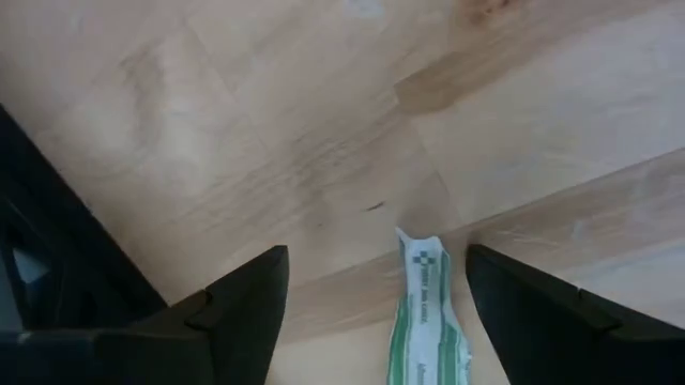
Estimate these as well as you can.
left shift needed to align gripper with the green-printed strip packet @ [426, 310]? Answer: no
